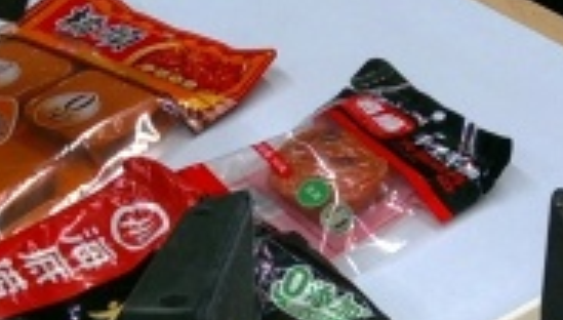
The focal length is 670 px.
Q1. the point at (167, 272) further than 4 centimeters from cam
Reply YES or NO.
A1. YES

